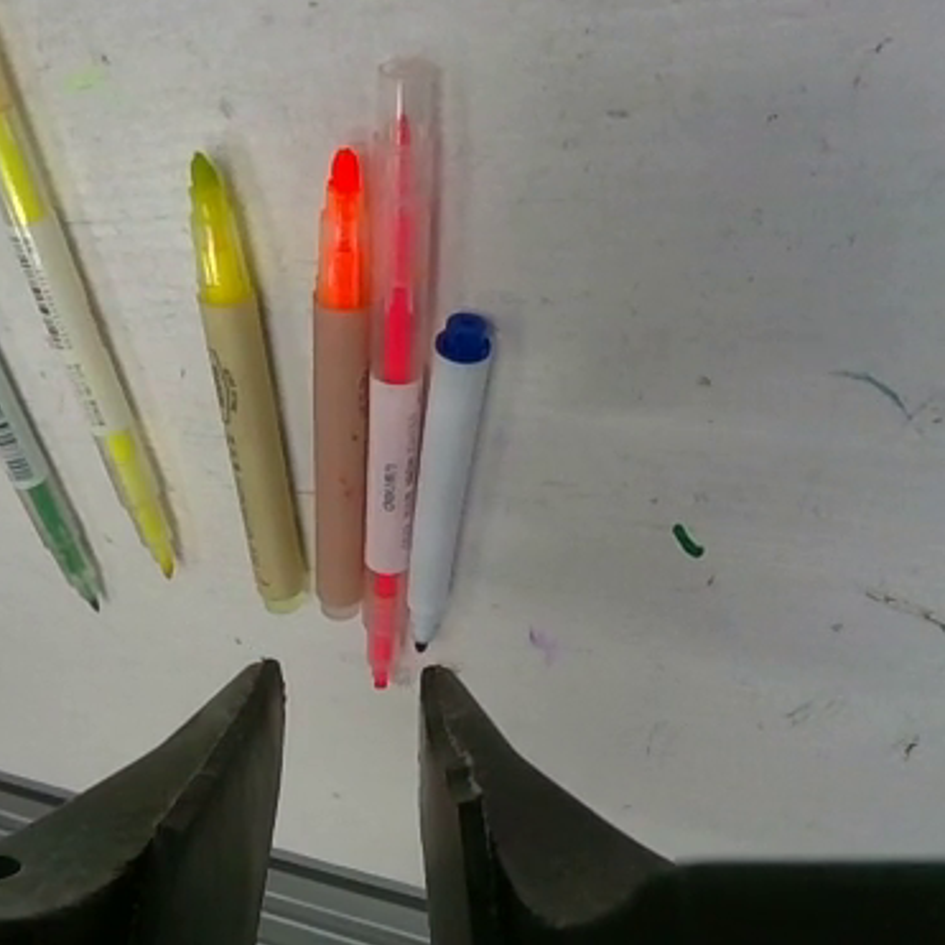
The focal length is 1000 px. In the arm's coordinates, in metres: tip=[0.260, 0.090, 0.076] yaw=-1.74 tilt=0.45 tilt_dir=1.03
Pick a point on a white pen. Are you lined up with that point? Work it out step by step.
White pen: at (459, 370)
Going straight down, the gripper lands at: (496, 459)
Offset right in the image ≈ -0.006 m
Offset up in the image ≈ 0.022 m
Image right, in the arm's axes = (cos(yaw), sin(yaw)) = (cos(-1.74), sin(-1.74)) = (-0.168, -0.986)
Image up, in the arm's axes = (-sin(yaw), cos(yaw)) = (0.986, -0.168)
Move = offset right × image right + offset up × image up = -0.006 × (-0.168, -0.986) + 0.022 × (0.986, -0.168) = (0.023, 0.002) m
Target = tip + move = (0.260, 0.090) + (0.023, 0.002) = (0.283, 0.092) m
Distance to move = √(0.023² + 0.002²) = 0.023 m
Lined up (within 0.02 m)? 0.023 ≥ 0.02, so no
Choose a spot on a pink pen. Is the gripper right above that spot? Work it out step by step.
Pink pen: at (403, 149)
Going straight down, the gripper lands at: (496, 459)
Offset right in the image ≈ -0.019 m
Offset up in the image ≈ 0.058 m
Image right, in the arm's axes = (cos(yaw), sin(yaw)) = (cos(-1.74), sin(-1.74)) = (-0.168, -0.986)
Image up, in the arm's axes = (-sin(yaw), cos(yaw)) = (0.986, -0.168)
Move = offset right × image right + offset up × image up = -0.019 × (-0.168, -0.986) + 0.058 × (0.986, -0.168) = (0.060, 0.009) m
Target = tip + move = (0.260, 0.090) + (0.060, 0.009) = (0.320, 0.099) m
Distance to move = √(0.060² + 0.009²) = 0.061 m
Lined up (within 0.02 m)? 0.061 ≥ 0.02, so no
